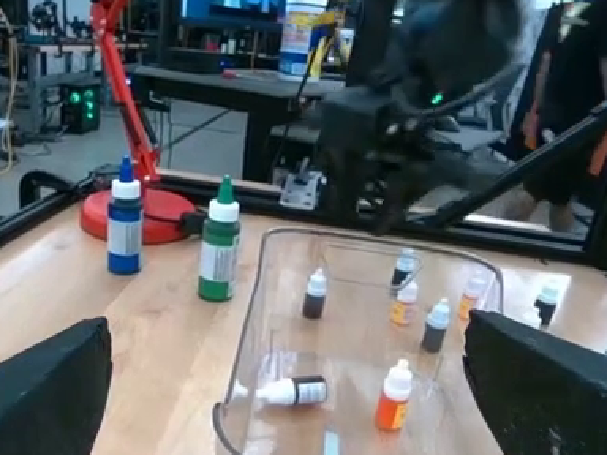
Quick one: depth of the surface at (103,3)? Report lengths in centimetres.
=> The depth is 57.9 centimetres.
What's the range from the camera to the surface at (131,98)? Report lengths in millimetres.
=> Estimated at 594 millimetres.
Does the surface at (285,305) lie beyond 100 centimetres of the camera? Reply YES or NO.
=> NO
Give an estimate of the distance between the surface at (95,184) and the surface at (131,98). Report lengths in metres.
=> 0.141 metres
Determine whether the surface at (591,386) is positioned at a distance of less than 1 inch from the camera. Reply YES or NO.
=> NO
